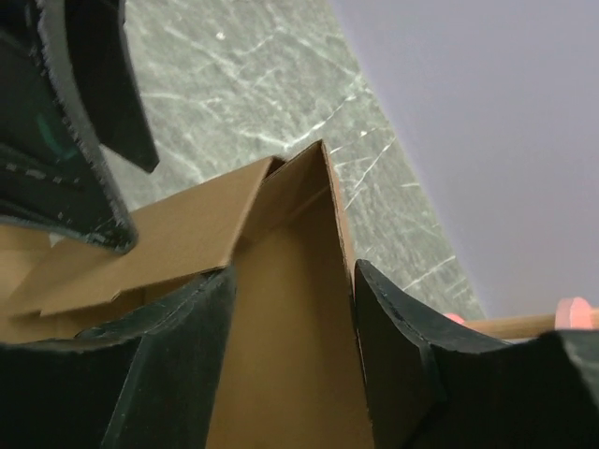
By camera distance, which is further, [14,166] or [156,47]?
[156,47]

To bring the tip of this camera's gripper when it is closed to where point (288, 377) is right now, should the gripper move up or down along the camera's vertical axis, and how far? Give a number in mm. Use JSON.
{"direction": "down", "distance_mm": 52}

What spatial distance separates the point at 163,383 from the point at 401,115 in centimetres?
63.1

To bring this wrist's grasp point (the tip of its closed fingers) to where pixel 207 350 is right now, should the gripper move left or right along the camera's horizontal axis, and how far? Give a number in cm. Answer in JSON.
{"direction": "left", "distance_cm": 2.4}

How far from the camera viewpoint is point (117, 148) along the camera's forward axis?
22.1cm

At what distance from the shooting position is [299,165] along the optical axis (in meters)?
0.164

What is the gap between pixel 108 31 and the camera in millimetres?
186

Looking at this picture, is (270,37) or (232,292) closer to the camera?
(232,292)

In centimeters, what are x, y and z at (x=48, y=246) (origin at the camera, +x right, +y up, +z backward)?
(-17.8, -1.7, -25.2)

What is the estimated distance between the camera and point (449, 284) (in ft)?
2.060

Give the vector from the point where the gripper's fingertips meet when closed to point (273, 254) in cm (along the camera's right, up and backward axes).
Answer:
(-1.1, 0.2, -3.6)

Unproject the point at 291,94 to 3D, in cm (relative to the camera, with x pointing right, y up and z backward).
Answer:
(-1.9, 16.8, -48.1)

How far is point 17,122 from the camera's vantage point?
0.119 m

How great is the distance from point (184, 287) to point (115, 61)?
0.150 metres

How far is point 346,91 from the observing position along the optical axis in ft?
1.881

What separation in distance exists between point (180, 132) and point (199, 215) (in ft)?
0.722

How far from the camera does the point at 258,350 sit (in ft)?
0.588

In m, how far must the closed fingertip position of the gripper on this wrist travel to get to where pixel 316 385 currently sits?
0.052

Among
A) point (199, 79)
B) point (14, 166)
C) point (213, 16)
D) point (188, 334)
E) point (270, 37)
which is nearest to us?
point (188, 334)

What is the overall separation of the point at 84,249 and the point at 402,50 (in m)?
0.558

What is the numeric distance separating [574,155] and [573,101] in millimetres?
76

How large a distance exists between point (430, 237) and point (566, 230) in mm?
203

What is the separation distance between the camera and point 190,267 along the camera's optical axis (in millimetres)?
133

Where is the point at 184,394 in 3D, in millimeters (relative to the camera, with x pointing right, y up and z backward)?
(-30, -43, -91)

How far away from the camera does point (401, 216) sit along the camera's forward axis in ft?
1.907

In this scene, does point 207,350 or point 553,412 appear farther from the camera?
point 207,350

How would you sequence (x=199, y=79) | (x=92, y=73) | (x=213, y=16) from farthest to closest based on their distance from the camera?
1. (x=213, y=16)
2. (x=199, y=79)
3. (x=92, y=73)
